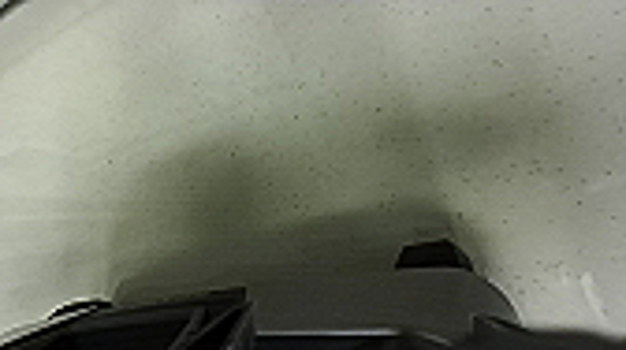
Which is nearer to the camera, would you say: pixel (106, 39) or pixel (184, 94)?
pixel (184, 94)
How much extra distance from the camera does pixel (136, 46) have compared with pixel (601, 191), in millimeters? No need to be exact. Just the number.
342
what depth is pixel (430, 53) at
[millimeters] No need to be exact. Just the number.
487
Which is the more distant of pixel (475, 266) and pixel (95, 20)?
pixel (95, 20)
